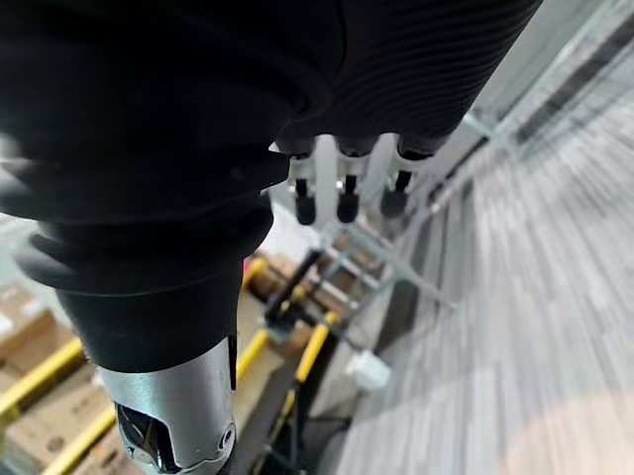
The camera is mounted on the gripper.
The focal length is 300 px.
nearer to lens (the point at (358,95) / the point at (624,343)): The point at (358,95).
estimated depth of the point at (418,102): 84 millimetres.
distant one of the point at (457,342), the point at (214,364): The point at (457,342).
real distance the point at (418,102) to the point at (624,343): 788 millimetres.
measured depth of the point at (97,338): 84 millimetres.
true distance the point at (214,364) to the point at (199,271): 46 millimetres.
